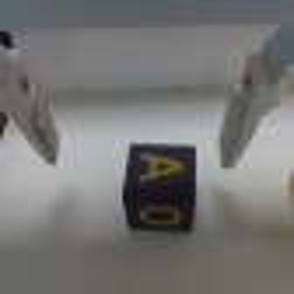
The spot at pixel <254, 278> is 0 centimetres above the table.
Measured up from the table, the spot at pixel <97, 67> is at 2 centimetres.
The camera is 19 centimetres above the table.
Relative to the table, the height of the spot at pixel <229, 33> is 5 centimetres.
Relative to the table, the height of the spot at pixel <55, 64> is 3 centimetres.
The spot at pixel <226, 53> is 3 centimetres above the table.
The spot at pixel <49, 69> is 2 centimetres above the table.
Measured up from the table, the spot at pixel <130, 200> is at 3 centimetres.
